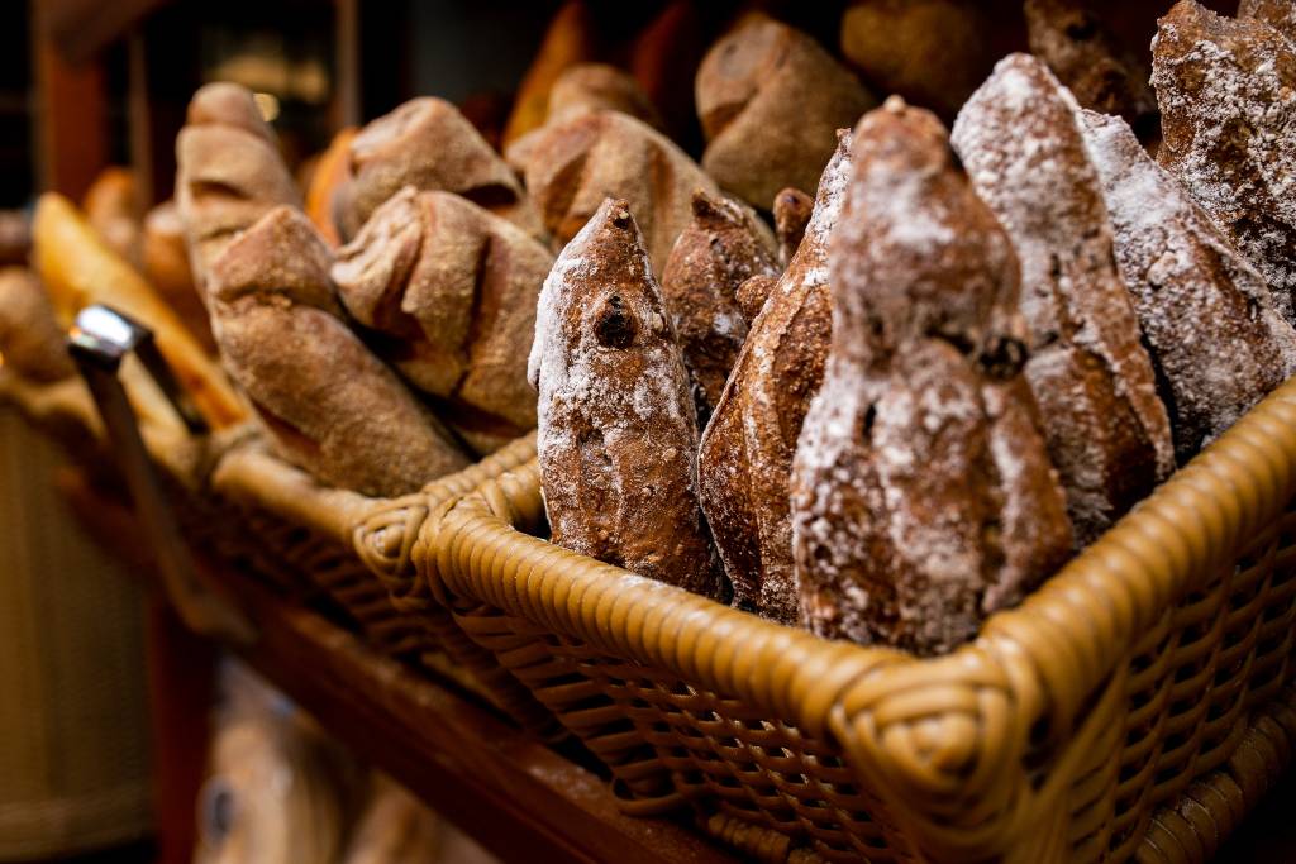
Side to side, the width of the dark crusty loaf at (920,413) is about 7.2 cm.
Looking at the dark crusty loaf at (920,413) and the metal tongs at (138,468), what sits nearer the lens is the dark crusty loaf.
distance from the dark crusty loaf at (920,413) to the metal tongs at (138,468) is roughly 59.3 cm
